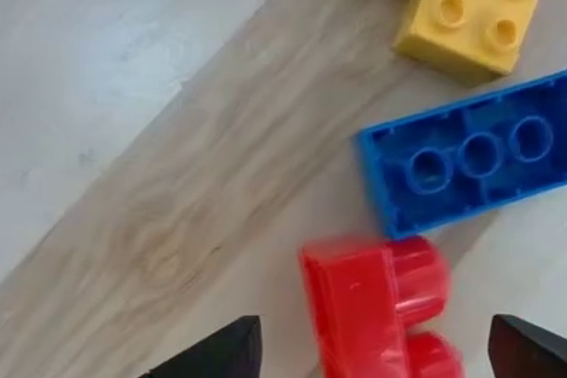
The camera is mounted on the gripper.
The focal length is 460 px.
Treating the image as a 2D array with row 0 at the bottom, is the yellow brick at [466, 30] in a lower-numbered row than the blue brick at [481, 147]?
no

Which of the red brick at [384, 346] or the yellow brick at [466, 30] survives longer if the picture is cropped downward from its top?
the red brick

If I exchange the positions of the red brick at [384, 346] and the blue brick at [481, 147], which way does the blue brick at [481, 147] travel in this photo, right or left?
left

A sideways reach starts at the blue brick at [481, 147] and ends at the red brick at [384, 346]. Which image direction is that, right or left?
left

